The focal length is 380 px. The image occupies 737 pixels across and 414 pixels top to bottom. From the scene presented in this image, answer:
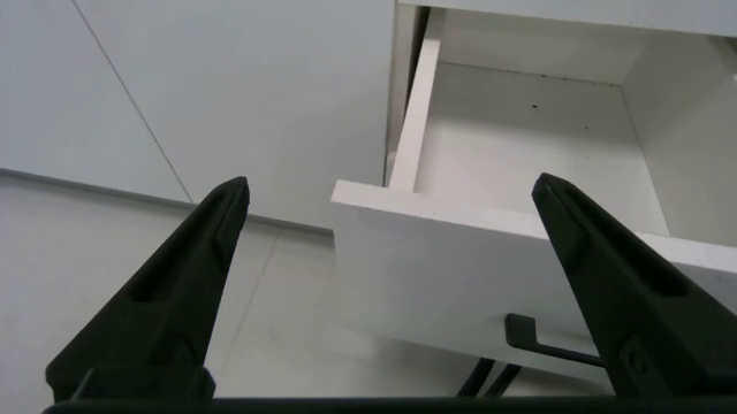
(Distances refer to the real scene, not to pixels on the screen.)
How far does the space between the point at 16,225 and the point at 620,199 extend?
3.675 feet

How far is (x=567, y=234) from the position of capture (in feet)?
0.363

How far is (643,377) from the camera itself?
3.13 inches

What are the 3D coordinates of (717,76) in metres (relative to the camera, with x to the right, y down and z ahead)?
(0.336, -0.133, 0.357)

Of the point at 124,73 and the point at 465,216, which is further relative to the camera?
the point at 124,73

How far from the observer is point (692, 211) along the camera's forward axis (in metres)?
0.378

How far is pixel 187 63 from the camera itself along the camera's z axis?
46.7 cm

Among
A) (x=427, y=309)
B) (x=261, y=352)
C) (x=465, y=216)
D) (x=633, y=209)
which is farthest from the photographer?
(x=261, y=352)

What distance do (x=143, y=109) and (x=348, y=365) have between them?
51.1 centimetres

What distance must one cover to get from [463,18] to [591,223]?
0.485m

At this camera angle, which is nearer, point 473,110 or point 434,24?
point 434,24

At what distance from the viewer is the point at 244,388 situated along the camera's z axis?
1.990 ft

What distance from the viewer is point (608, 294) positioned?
0.093 meters

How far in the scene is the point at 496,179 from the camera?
43.6cm

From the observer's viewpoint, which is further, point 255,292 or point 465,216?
point 255,292

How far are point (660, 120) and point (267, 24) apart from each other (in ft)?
1.528

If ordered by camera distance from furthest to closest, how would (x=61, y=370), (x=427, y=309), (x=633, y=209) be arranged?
(x=633, y=209) → (x=427, y=309) → (x=61, y=370)

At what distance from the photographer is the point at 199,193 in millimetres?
671

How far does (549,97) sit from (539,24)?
0.096 m

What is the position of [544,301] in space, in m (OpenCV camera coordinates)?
(0.127, 0.064, 0.271)

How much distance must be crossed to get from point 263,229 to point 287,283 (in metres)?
0.135

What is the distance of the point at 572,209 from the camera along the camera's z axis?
0.110 m

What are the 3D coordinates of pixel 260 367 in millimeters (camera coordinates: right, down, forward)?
(-181, 258, 623)
